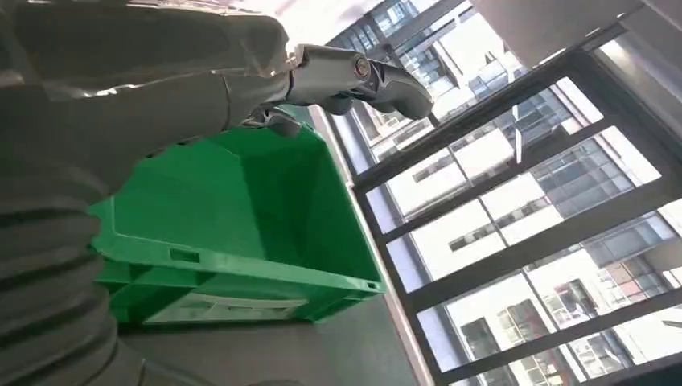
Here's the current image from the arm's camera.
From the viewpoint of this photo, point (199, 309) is 0.29 metres away.
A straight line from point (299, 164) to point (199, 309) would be 0.32 metres long.
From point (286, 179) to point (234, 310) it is 0.28 metres.
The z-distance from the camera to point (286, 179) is 0.58 metres.
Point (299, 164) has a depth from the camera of 0.58 metres.
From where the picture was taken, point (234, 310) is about 0.33 metres away.
